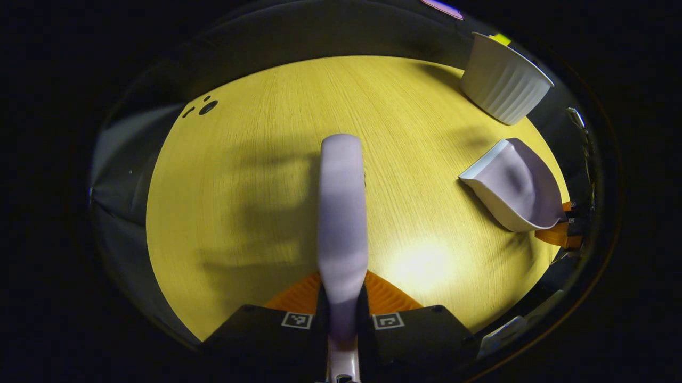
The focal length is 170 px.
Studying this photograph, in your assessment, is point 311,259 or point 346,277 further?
point 311,259

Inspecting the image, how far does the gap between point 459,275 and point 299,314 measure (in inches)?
7.78

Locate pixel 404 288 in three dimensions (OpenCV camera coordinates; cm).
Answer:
(7.1, 11.7, 15.1)

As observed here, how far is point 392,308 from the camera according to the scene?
7.6 centimetres

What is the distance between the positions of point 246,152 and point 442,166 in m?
0.268

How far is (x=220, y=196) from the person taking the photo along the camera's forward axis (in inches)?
7.22

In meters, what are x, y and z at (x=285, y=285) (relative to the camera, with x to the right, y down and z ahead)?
(-0.059, 0.111, 0.152)

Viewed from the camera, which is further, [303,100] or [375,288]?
[303,100]

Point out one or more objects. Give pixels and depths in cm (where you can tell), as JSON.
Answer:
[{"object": "yellow desktop", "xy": [255, 160], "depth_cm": 19.9}, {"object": "dustpan", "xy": [514, 183]}, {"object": "small lilac broom", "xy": [342, 213], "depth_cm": 11.2}]

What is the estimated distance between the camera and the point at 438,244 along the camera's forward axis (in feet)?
0.549

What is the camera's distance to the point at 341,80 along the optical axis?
25.7 centimetres

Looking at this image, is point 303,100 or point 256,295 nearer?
point 256,295

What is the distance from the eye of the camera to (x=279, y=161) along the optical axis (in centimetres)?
19.8

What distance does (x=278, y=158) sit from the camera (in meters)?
0.200

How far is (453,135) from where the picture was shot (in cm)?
21.6

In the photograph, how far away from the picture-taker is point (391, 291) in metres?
0.096

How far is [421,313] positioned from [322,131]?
237mm

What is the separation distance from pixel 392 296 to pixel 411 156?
183 millimetres
